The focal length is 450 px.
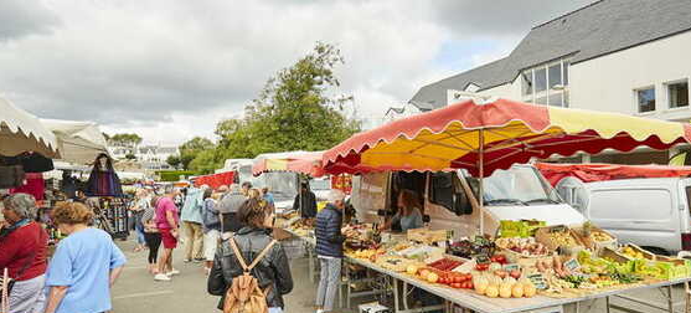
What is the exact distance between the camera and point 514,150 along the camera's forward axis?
6160 mm

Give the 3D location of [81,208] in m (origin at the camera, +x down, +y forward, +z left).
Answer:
(0.40, 3.56, 2.05)

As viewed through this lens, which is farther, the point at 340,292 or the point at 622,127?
the point at 340,292

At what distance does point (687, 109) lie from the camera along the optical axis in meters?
16.4

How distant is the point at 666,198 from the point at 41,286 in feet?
29.9

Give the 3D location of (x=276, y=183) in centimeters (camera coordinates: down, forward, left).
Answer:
(95, 1586, 242)

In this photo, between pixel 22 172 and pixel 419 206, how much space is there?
605 centimetres

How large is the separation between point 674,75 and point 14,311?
67.4 ft

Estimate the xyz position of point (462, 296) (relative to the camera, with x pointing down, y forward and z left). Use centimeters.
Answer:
(124, 392, -104)

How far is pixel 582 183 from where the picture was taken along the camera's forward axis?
11504mm

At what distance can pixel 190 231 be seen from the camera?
36.4 ft

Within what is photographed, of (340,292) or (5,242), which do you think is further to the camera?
(340,292)

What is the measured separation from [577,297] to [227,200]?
6514mm

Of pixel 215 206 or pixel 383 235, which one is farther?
pixel 215 206

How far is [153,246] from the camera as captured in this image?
9.71 m

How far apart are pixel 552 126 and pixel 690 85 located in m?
17.1

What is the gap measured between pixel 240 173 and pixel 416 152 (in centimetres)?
1290

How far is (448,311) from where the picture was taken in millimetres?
5222

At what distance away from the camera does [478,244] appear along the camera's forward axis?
5191 millimetres

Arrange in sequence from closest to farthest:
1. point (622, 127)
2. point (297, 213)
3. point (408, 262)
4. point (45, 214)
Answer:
point (622, 127), point (408, 262), point (45, 214), point (297, 213)

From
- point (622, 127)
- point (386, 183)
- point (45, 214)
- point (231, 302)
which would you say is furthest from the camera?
point (386, 183)

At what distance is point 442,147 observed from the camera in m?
6.01

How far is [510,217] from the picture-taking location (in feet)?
22.1
